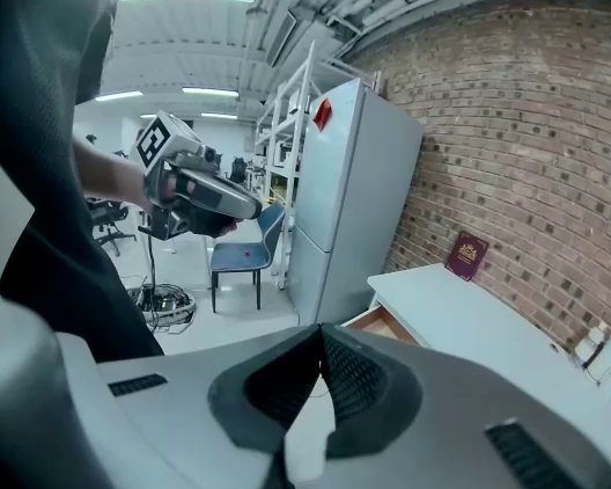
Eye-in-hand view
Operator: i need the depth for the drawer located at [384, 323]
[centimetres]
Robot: 68.6 cm
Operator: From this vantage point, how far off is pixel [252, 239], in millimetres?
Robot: 2437 mm
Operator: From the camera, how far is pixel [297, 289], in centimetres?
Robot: 129.2 cm
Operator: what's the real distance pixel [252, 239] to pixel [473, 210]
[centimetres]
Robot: 239.8 cm
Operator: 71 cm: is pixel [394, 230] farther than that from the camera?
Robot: yes
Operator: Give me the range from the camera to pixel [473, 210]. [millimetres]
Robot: 643 mm
